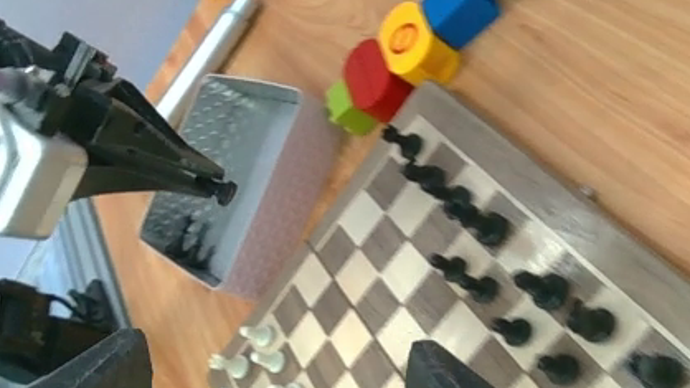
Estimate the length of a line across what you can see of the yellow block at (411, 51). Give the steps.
Physical span ≈ 3.8 cm
Edge pixels: (389, 69), (434, 35)
Span in the image = √((434 − 389)² + (69 − 35)²) = 56 px
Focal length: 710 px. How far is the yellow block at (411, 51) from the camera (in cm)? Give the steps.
Distance = focal length × physical span ÷ span in the image = 710 × 3.8 ÷ 56 = 48.2 cm
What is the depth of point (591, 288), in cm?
35.1
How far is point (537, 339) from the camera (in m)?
0.37
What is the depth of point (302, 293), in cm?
51.2
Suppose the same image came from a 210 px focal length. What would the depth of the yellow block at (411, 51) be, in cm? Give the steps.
Distance = focal length × physical span ÷ span in the image = 210 × 3.8 ÷ 56 = 14.2 cm
